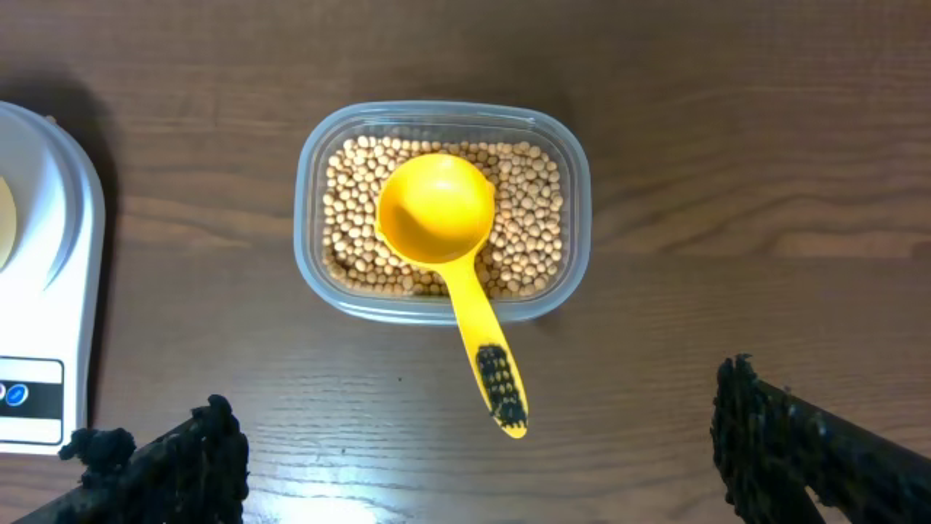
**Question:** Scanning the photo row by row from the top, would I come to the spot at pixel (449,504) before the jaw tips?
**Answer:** no

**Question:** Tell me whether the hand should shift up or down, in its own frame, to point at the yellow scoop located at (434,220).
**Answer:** down

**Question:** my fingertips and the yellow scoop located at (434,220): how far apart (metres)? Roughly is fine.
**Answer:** 0.18 m

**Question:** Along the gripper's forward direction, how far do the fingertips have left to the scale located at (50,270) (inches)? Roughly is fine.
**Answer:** 7 in

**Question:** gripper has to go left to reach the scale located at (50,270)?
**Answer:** yes

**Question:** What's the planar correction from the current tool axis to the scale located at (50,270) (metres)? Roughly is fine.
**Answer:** left 0.25 m; down 0.05 m

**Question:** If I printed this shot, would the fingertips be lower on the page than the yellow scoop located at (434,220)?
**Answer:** yes

